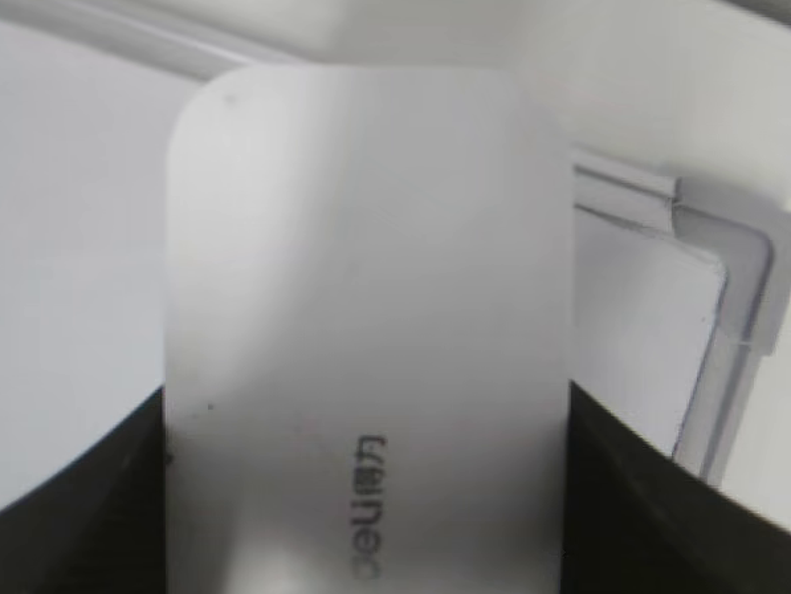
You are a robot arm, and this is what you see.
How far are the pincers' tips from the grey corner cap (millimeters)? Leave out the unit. 174
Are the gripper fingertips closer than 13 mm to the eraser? No
